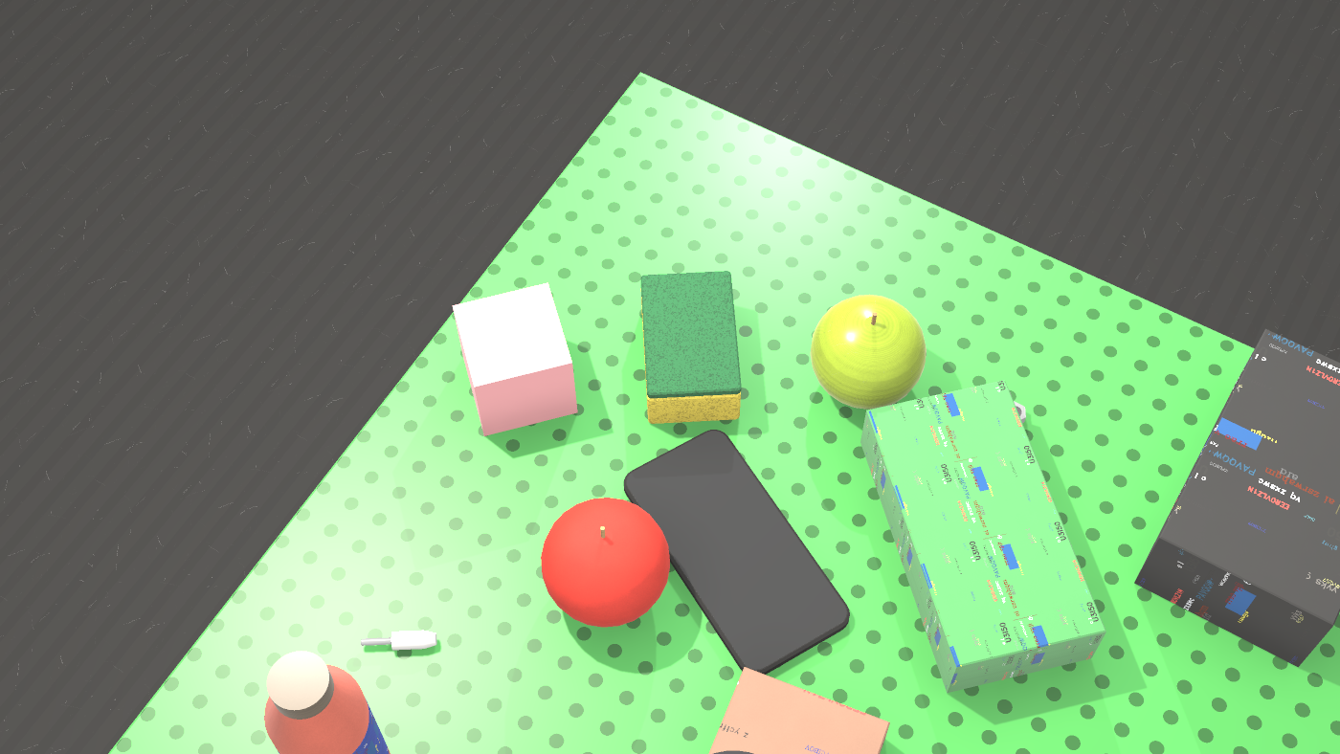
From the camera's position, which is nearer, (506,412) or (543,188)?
(506,412)

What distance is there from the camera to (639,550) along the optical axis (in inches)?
36.78

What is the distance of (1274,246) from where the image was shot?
1932 millimetres

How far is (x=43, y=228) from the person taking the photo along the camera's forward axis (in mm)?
1956

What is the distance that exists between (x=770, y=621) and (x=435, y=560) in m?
0.201

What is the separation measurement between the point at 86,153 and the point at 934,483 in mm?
1374

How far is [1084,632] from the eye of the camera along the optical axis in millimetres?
930

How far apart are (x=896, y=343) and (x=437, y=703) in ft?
1.107

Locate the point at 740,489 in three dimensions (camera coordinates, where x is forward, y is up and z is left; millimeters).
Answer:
(1014, -67, -42)

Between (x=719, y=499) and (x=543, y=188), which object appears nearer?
(x=719, y=499)

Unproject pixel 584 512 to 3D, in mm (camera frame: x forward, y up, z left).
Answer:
(946, -76, 48)

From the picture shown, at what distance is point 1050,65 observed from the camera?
2.073 meters

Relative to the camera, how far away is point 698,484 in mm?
1016

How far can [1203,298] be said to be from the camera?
6.222ft

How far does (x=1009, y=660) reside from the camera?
933 millimetres

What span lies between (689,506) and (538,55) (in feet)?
3.901

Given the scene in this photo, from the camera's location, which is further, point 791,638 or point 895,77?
point 895,77
